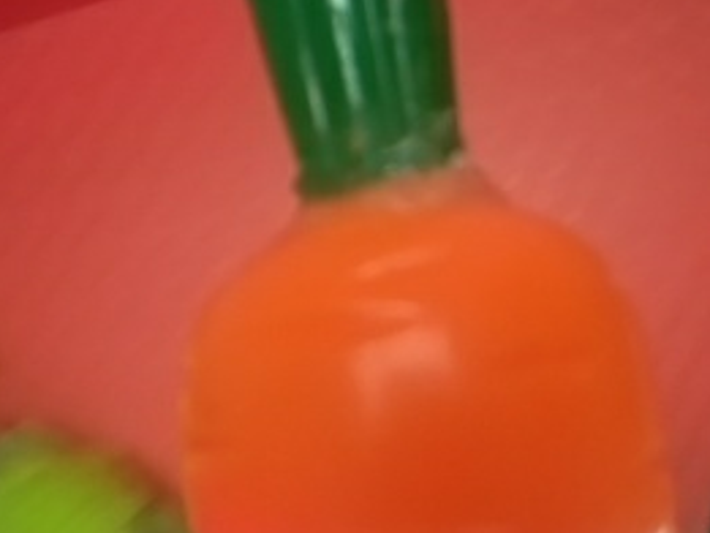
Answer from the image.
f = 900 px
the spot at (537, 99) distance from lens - 0.20 m
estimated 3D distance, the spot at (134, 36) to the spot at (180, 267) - 0.05 m
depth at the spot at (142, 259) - 0.21 m
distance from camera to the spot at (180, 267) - 0.21 m
